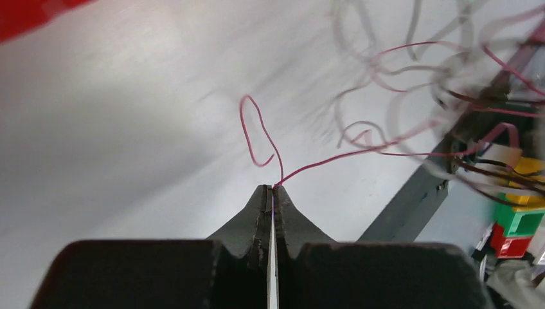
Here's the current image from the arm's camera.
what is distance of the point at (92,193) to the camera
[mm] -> 139mm
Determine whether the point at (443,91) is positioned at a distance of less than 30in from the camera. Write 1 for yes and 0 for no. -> 1
